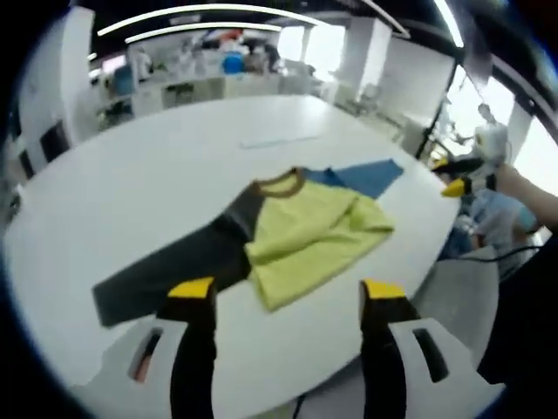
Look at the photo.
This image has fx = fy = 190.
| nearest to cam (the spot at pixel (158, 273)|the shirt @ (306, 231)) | the spot at pixel (158, 273) |
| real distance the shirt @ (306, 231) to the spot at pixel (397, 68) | 5459 mm |
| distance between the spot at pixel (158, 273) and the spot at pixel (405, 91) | 5494 mm |
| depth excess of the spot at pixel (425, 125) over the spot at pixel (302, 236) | 1358 mm |
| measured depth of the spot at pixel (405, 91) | 3399 mm |
